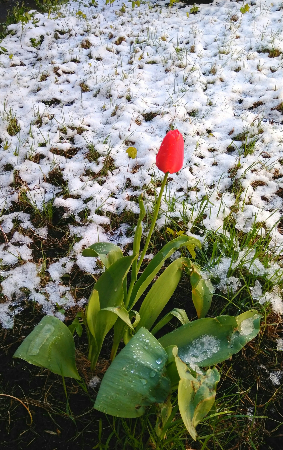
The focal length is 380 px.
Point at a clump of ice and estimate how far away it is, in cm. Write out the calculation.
Location: (199, 349)
Edges: (180, 358), (219, 340)
Span in the image = sqrt((219 - 180)^2 + (358 - 340)^2) = 43 px
Real span: about 5.8 cm
Distance from the camera = focal length * real span / span in the image = 380 * 5.8 / 43 = 51.3 cm
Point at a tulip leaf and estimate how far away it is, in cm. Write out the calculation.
Location: (212, 338)
Edges: (166, 349), (259, 325)
Span in the image = sqrt((259 - 166)^2 + (349 - 325)^2) = 96 px
Real span: about 12.9 cm
Distance from the camera = focal length * real span / span in the image = 380 * 12.9 / 96 = 51.1 cm
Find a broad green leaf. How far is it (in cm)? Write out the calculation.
Location: (104, 301)
Edges: (91, 366), (121, 258)
Span in the image = sqrt((121 - 91)^2 + (366 - 258)^2) = 112 px
Real span: about 15.8 cm
Distance from the camera = focal length * real span / span in the image = 380 * 15.8 / 112 = 53.6 cm
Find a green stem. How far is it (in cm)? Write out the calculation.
Location: (153, 221)
Edges: (129, 290), (167, 172)
Span in the image = sqrt((167 - 129)^2 + (290 - 172)^2) = 124 px
Real span: about 16.4 cm
Distance from the camera = focal length * real span / span in the image = 380 * 16.4 / 124 = 50.3 cm
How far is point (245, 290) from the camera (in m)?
0.71
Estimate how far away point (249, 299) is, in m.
0.69
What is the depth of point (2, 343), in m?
0.62
